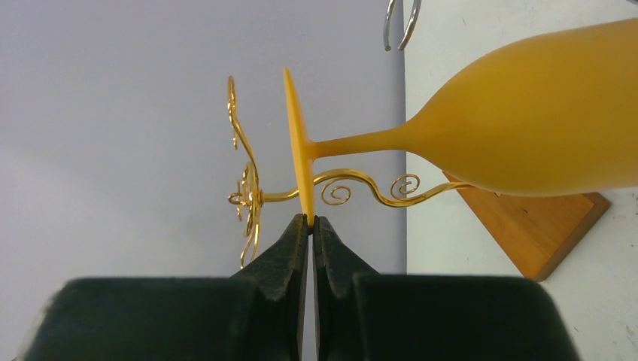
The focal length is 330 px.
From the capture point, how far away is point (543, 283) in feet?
1.20

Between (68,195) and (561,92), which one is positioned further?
(68,195)

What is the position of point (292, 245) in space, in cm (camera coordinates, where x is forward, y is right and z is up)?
(10.3, -0.8, -2.1)

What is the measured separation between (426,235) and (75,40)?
0.73 metres

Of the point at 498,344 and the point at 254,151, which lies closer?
the point at 498,344

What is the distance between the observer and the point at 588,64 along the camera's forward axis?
0.413 feet

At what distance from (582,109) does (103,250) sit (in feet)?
2.30

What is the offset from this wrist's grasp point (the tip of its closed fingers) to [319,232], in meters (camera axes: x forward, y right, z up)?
(-0.033, 0.004, -0.001)

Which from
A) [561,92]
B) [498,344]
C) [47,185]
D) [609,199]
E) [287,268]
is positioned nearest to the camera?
[498,344]

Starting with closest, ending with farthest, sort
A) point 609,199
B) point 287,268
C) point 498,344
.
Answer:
point 498,344, point 287,268, point 609,199

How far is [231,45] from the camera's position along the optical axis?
628 millimetres

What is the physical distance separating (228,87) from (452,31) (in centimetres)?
40.7

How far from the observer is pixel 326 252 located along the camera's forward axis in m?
0.10

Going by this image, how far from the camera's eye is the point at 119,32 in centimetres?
58.4

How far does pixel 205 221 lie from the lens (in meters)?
0.63

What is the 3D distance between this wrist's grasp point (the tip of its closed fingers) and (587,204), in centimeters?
29.5

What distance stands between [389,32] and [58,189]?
0.71m

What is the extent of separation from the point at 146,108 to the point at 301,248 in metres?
0.60

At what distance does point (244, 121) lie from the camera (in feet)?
2.10

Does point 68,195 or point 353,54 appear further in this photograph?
point 353,54

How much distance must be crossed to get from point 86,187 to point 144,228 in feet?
0.40

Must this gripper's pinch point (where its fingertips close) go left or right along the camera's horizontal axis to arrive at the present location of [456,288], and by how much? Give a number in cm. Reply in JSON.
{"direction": "right", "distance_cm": 1.7}

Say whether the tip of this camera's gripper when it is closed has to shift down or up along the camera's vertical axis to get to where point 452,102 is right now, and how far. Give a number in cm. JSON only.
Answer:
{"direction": "up", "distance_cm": 5.2}

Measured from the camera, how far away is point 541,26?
363 mm

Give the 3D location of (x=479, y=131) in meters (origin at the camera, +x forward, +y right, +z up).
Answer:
(0.136, 0.068, 0.020)

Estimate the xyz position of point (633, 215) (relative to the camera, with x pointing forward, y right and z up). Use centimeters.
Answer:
(27.9, 27.4, -3.1)

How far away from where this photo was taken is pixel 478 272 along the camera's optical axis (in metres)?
0.47
